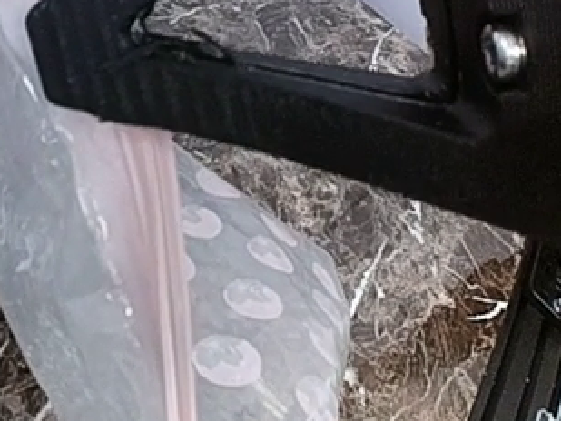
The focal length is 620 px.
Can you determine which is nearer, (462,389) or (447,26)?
(447,26)

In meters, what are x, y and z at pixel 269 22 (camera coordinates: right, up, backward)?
(-0.007, 0.174, -0.563)

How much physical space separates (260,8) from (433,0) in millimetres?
513

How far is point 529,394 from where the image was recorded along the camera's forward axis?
0.440 m

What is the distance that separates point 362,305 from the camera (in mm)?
408

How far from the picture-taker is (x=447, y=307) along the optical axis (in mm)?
450

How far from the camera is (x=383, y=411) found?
1.204ft

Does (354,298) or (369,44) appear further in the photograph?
(369,44)

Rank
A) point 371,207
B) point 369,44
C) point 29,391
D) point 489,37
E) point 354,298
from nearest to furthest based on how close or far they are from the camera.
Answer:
point 489,37
point 29,391
point 354,298
point 371,207
point 369,44

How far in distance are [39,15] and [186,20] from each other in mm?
444

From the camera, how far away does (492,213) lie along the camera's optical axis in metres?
0.074

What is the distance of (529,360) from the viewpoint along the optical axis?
18.17 inches

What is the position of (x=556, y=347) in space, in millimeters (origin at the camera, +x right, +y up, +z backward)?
(237, -116, -490)

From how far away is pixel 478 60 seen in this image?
0.073 meters

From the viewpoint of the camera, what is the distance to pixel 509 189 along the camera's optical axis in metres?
0.072

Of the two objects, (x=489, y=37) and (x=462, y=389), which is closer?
(x=489, y=37)

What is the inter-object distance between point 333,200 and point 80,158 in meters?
0.370

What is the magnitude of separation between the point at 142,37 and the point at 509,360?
43.9cm

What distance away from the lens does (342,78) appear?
9.3 cm

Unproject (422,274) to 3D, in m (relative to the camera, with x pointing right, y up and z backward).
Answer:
(0.106, -0.048, -0.457)

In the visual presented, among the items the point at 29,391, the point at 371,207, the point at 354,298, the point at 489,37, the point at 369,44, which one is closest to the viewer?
the point at 489,37

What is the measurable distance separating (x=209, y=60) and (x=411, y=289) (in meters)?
0.382

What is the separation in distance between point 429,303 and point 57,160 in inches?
15.16
